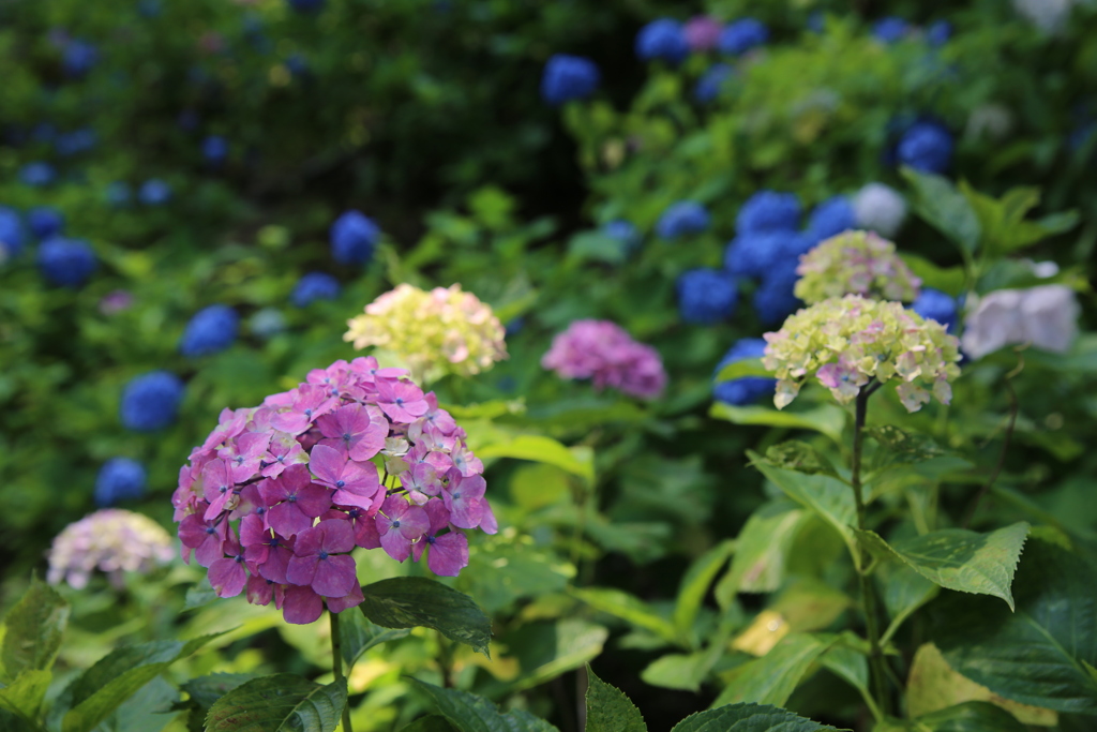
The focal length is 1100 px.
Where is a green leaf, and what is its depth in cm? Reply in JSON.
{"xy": [960, 558], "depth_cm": 65.1}
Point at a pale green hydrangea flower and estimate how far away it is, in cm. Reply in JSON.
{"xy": [863, 353], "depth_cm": 66.4}
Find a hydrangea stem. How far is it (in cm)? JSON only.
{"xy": [863, 555], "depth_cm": 74.4}
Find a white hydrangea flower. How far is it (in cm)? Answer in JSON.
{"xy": [1022, 320], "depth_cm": 105.5}
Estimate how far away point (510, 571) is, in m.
0.856
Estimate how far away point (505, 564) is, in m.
0.864
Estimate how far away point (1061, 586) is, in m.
0.731
